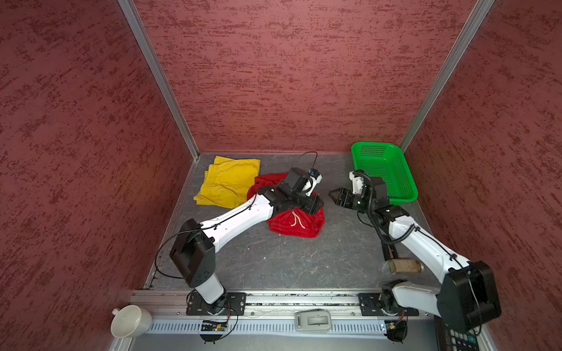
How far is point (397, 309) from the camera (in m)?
0.69
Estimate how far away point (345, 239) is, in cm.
91.6
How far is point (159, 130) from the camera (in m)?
0.93
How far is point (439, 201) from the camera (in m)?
0.94
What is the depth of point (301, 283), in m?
0.80
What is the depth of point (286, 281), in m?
0.81
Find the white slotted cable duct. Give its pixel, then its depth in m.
(354, 325), 0.721 m
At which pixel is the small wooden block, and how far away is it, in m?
(396, 265), 0.800 m
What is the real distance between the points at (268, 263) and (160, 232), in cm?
50.8
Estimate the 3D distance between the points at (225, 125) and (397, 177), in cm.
94.4
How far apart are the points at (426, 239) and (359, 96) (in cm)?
70.5
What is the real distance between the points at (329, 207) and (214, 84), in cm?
77.0
